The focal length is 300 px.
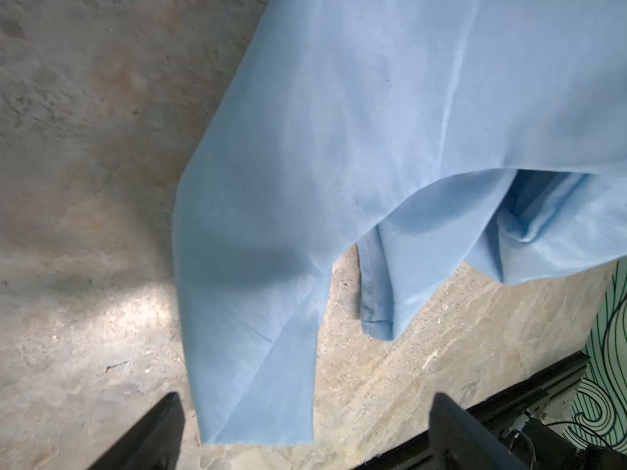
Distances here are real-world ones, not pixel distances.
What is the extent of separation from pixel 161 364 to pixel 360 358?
13.5 cm

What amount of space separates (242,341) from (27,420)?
0.304ft

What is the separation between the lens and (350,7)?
10.0 cm

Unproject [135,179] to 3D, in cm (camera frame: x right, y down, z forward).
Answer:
(-6.9, -2.0, 11.3)

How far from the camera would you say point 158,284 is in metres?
0.13

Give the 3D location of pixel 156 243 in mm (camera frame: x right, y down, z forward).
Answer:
(-66, 3, 123)

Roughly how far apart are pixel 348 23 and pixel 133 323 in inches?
5.51

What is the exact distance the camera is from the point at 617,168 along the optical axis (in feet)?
0.41

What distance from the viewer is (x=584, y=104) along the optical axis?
120 mm

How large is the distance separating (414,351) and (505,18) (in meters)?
0.22

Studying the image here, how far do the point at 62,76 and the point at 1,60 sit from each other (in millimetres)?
14

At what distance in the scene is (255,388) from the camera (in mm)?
120

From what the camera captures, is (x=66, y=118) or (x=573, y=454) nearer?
(x=66, y=118)

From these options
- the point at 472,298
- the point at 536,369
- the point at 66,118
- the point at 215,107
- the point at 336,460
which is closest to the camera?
the point at 66,118

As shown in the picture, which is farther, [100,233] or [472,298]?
[472,298]

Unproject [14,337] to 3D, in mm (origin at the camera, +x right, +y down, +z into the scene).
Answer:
(-110, 35, 105)

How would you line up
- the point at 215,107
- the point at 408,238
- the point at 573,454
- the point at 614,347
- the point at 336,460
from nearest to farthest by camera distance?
the point at 215,107, the point at 408,238, the point at 336,460, the point at 573,454, the point at 614,347

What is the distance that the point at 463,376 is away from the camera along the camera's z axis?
1.041 ft

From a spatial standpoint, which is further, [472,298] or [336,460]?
[472,298]

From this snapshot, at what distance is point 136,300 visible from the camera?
12.5 cm

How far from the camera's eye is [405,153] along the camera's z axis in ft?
0.41

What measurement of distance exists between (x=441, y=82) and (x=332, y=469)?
26.0 cm

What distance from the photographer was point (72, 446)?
0.13 metres
